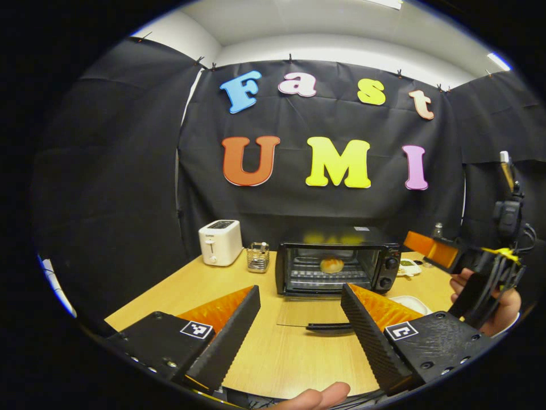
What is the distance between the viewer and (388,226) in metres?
0.790

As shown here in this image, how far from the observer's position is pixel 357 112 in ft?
2.649

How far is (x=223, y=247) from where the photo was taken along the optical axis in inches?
24.36

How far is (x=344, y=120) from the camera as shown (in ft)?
2.692

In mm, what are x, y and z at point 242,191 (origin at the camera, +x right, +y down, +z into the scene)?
(-154, -76, 903)

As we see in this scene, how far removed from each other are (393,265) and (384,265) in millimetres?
24

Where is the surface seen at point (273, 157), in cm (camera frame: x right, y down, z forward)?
(-0.1, -26.5, 87.0)

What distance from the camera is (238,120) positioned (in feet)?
2.919

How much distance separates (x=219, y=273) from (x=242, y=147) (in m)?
0.670

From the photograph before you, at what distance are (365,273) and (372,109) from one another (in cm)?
95.1

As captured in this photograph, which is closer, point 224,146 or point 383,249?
point 383,249

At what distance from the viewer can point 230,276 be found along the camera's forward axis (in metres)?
0.559

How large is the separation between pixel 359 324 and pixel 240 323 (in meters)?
0.078

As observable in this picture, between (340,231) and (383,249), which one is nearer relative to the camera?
(383,249)

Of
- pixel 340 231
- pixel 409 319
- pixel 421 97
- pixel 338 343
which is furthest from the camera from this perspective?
pixel 421 97

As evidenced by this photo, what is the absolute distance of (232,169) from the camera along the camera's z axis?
2.959 feet

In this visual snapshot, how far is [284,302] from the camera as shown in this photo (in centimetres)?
41.8

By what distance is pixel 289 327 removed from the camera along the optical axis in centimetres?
32.0

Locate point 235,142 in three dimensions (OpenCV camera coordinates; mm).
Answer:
(-207, -364, 885)

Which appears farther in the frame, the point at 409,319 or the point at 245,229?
the point at 245,229

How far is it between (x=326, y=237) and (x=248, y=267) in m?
0.306

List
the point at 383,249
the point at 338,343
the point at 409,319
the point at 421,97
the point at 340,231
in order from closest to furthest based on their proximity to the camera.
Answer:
1. the point at 409,319
2. the point at 338,343
3. the point at 383,249
4. the point at 340,231
5. the point at 421,97

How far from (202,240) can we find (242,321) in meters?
0.572
